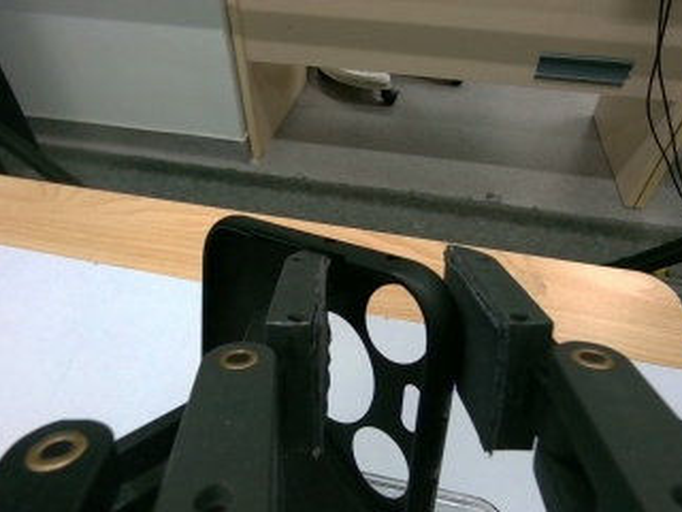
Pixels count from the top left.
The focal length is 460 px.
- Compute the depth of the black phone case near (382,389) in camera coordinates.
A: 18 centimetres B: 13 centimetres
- B
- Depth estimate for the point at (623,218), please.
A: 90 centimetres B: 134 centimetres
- B
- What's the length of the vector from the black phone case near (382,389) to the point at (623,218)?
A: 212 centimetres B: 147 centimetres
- B
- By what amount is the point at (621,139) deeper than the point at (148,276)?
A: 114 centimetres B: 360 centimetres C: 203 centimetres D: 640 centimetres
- A
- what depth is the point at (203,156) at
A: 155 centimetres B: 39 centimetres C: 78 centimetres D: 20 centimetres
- A
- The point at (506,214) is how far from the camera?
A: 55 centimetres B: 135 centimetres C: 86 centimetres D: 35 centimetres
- B
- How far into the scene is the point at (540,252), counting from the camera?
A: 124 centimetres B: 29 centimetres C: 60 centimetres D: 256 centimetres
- A
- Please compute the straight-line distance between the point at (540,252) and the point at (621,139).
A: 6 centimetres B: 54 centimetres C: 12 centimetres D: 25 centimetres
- B
